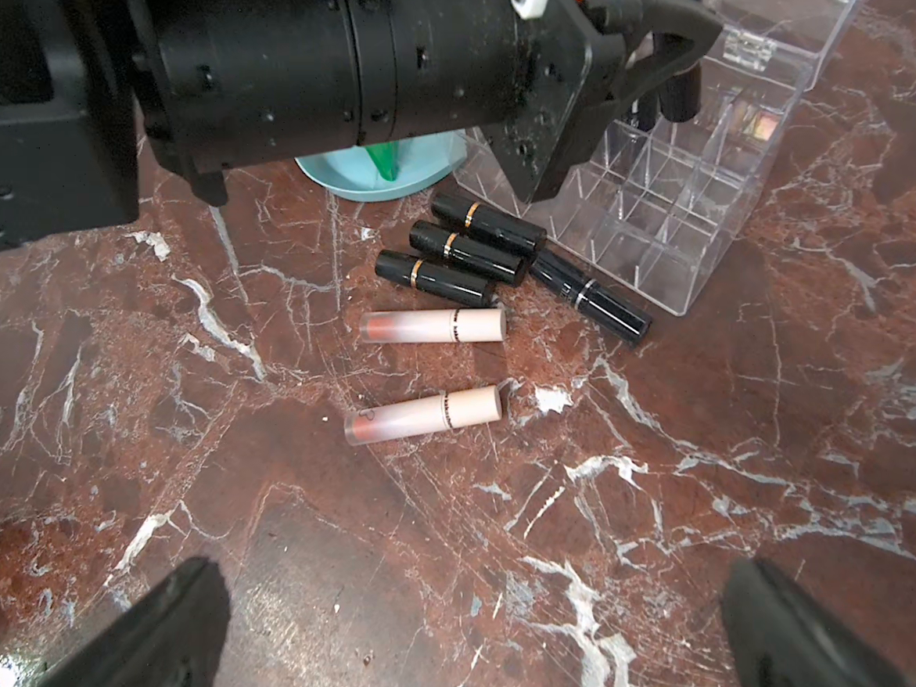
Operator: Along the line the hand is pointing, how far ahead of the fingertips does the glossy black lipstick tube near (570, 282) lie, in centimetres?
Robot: About 21.4 cm
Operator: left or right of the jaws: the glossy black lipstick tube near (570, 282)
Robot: Right
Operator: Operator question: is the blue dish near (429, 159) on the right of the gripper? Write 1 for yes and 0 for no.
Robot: 0
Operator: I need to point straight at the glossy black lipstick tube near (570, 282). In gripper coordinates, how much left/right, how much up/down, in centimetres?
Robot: Right: 5.5 cm, then down: 5.3 cm
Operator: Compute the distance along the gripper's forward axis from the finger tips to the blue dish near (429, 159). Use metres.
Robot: About 0.323 m
